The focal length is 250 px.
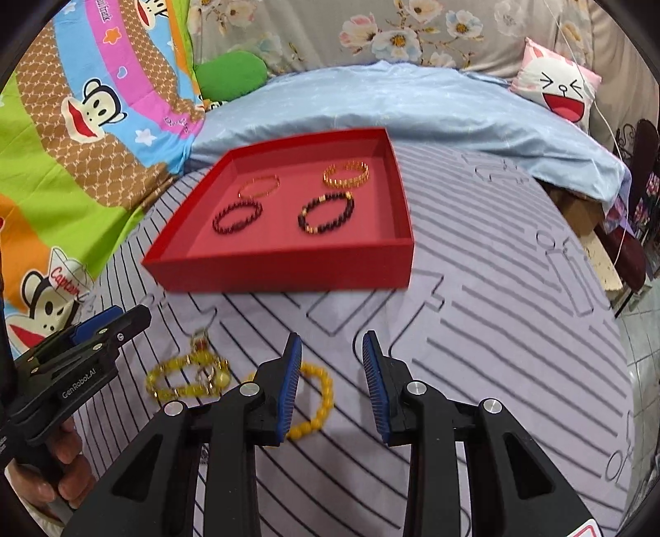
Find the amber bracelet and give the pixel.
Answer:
[323, 409]

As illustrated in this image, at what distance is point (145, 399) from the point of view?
0.531ft

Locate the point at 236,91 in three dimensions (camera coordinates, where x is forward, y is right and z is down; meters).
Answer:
(0.818, -0.405, -0.791)

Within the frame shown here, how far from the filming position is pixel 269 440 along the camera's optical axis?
6.4cm

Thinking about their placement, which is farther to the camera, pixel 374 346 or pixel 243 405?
pixel 374 346

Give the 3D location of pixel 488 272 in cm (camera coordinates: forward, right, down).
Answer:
(18.9, 13.4, -0.5)

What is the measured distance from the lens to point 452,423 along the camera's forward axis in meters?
0.06

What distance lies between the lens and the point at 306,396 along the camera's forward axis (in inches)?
6.13

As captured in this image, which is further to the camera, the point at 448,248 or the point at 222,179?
the point at 222,179

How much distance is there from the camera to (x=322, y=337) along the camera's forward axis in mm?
181

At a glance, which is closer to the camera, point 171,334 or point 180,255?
point 171,334

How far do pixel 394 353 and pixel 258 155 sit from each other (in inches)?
13.28

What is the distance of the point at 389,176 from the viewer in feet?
0.92

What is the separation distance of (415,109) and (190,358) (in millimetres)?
546

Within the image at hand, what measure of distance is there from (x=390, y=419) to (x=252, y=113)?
706mm

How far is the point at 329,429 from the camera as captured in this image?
0.14 meters

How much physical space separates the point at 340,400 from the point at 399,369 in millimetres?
78

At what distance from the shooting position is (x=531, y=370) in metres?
0.13
